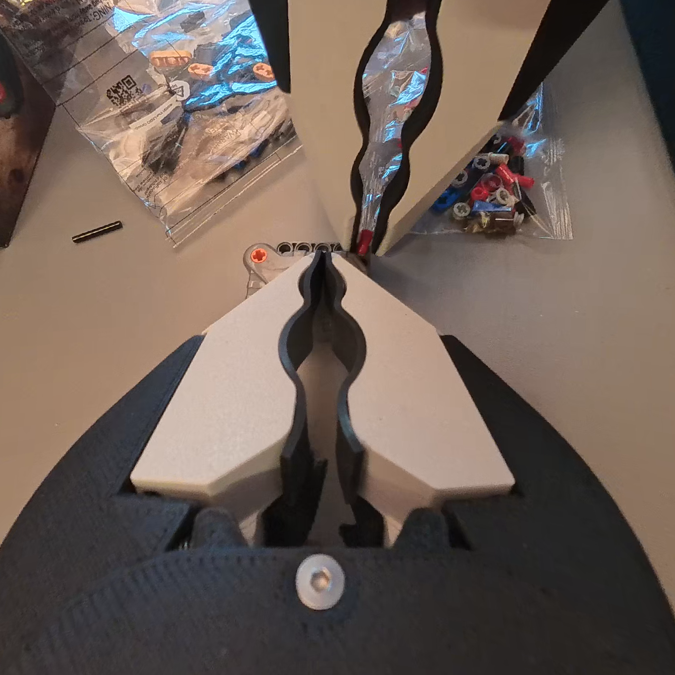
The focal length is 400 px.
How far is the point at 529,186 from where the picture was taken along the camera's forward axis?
0.18 meters

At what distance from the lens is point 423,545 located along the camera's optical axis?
5.9cm

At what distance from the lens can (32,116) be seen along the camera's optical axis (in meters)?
0.20

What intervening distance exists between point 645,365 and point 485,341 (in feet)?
0.19

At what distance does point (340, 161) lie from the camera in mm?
122

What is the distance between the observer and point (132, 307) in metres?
0.18

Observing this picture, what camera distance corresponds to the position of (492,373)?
0.286 ft

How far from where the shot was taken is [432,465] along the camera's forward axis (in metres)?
0.07

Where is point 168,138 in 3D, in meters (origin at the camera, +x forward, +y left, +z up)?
(0.195, 0.088, 0.103)

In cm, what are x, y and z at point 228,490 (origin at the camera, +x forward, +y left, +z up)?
(6.6, 1.8, -2.4)

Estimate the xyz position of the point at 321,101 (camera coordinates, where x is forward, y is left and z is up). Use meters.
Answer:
(0.109, 0.005, 0.067)

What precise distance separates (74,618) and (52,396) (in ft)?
0.49

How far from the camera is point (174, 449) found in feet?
0.23

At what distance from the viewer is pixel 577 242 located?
0.576 ft
